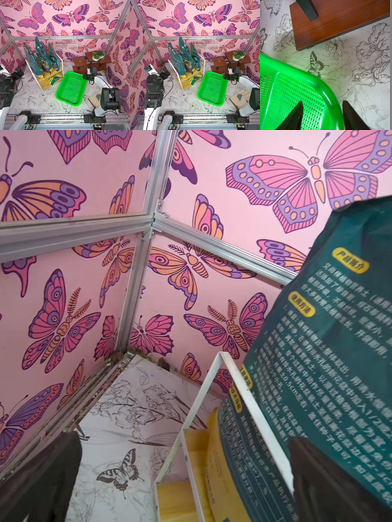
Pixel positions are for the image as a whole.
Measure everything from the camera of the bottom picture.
### How far left/right, up/down and in/out from the fingertips is the dark green bag at <390, 367>? In inches, please. A rough figure will do.
right by 5, up by 0, forward by 2

